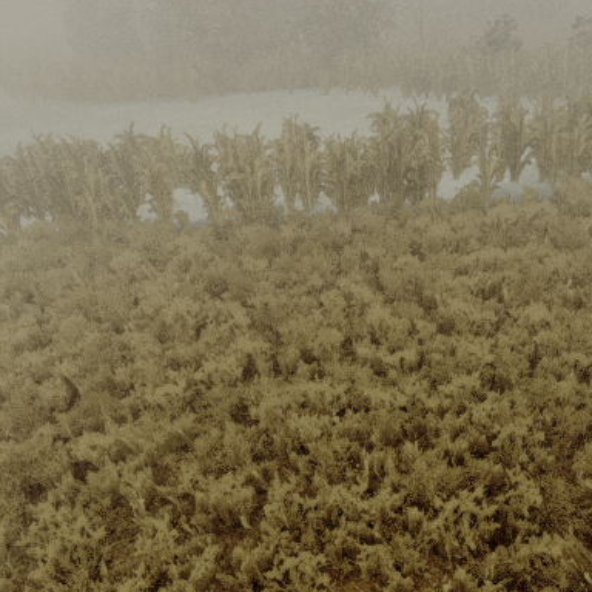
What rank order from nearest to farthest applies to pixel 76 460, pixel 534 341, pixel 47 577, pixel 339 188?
pixel 47 577 < pixel 76 460 < pixel 534 341 < pixel 339 188

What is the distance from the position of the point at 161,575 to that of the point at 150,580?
0.11 meters

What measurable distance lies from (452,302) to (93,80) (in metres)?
28.3

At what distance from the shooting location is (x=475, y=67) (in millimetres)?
21821

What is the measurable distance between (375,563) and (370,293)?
4784mm

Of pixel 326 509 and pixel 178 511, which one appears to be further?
pixel 178 511

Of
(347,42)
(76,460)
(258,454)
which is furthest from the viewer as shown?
(347,42)

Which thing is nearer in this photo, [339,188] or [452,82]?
[339,188]

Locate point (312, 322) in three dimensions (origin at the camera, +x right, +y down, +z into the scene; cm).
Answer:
(29, 45, 767)

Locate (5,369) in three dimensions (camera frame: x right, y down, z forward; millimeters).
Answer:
(-4393, 1195, 8265)

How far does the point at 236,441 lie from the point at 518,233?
7180 millimetres

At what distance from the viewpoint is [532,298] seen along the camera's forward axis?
7.93 metres

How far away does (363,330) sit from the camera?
796 cm

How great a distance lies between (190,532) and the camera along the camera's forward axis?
5450mm

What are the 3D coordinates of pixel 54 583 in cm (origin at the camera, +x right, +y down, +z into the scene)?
(-231, 281, 488)

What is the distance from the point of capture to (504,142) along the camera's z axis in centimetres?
1298

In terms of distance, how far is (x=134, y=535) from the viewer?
5.55 m

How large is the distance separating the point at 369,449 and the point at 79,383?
4.49 m

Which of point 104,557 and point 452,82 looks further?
point 452,82

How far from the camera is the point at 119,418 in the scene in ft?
23.1

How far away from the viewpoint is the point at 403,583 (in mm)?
4326
